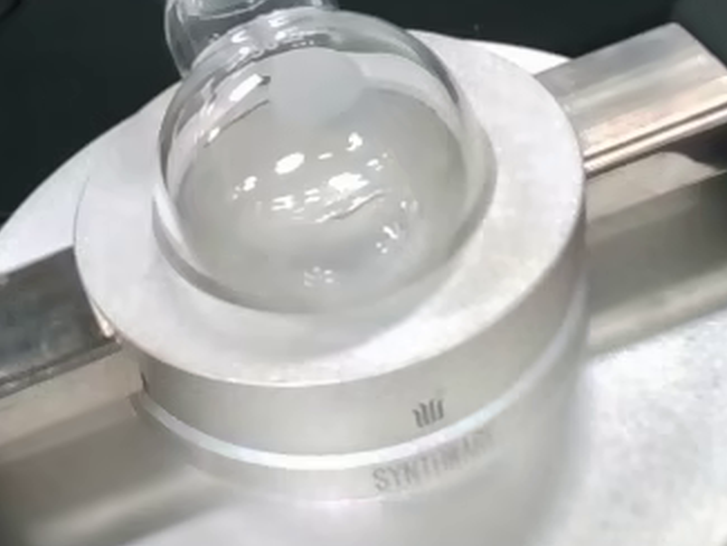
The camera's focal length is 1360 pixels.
**I want to know how far pixel <65, 390> is from the camera. (in cm)**
21 centimeters

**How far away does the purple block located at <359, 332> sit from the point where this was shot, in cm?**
This image doesn't seem to have a purple block in it.

**Locate the round metal block and estimate the distance from the camera (cm).**
<410, 421>, 20 centimeters

